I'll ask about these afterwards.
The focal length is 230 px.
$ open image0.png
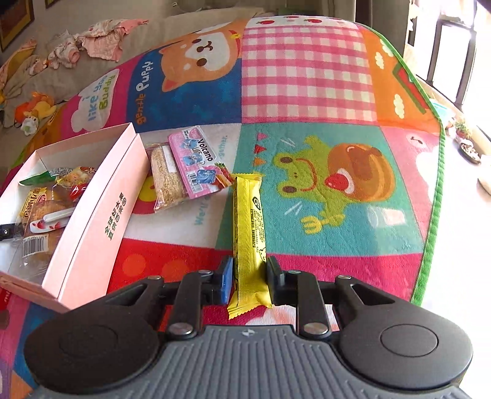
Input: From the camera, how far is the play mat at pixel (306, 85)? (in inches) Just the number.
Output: 11.4
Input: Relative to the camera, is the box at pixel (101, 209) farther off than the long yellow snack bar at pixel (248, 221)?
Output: Yep.
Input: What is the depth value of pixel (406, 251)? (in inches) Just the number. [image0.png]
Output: 6.8
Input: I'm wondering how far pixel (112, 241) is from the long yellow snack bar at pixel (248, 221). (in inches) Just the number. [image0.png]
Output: 5.2
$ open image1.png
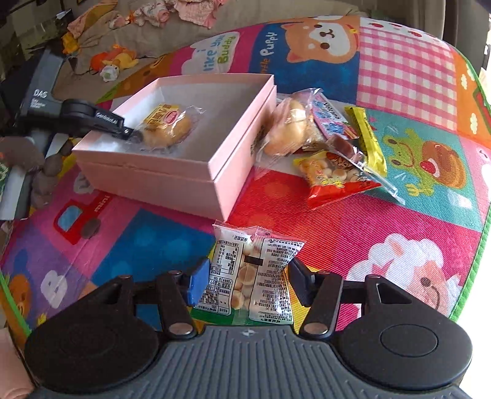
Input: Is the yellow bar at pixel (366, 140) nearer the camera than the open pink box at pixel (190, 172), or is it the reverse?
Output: open pink box
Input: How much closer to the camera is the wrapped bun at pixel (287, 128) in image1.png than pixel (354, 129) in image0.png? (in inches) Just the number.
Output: 2.6
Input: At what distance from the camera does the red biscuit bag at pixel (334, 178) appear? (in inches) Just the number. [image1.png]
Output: 8.3
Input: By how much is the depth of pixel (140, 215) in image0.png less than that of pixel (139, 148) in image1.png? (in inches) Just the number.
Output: 2.3
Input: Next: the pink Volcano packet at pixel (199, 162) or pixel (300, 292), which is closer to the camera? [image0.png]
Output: pixel (300, 292)
